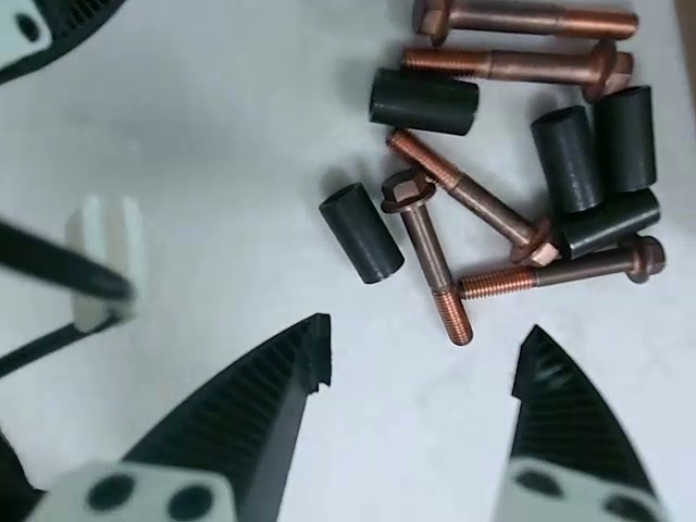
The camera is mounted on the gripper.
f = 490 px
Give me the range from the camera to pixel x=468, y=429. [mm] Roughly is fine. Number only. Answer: 214
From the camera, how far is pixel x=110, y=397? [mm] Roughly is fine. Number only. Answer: 201
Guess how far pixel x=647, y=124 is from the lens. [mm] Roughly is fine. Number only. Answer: 161
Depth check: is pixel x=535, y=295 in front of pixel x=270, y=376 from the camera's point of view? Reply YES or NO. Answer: NO
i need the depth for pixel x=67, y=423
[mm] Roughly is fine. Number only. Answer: 204
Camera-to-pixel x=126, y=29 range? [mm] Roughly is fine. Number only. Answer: 157
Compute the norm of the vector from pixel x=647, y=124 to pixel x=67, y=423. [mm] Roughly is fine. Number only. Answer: 246
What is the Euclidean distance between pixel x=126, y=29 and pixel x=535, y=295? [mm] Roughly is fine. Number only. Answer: 172
